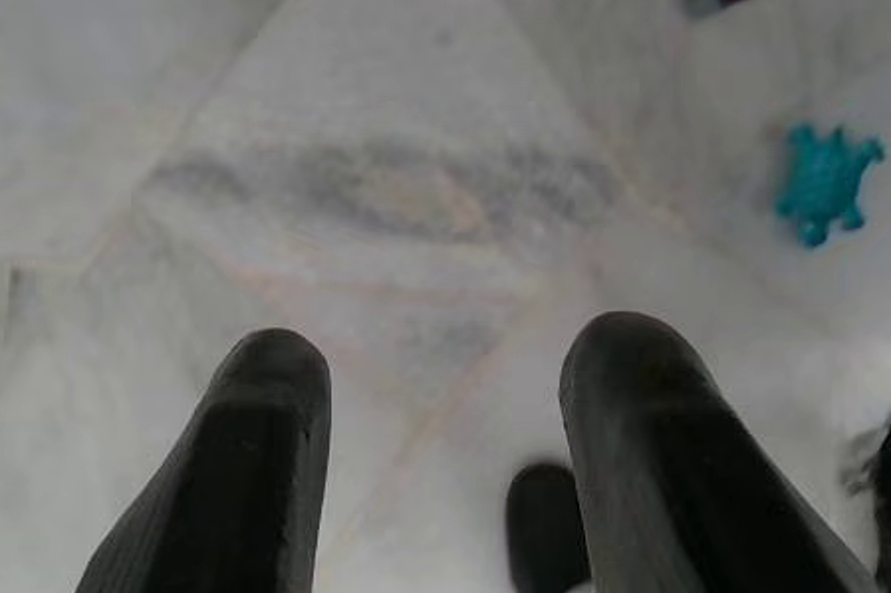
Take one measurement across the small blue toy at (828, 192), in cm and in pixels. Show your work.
True size ≈ 8.8 cm
Opposite edges: (820, 244), (839, 127)
Apparent size = √((839 − 820)² + (244 − 127)²) = 119 px
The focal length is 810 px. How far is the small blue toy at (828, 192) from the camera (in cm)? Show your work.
Depth = focal length × true size ÷ apparent size = 810 × 8.8 ÷ 119 = 59.9 cm
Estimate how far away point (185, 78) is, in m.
0.675
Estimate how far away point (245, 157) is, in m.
0.666
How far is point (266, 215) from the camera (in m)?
0.663
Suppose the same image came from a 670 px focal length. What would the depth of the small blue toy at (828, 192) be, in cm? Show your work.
Depth = focal length × true size ÷ apparent size = 670 × 8.8 ÷ 119 = 49.5 cm
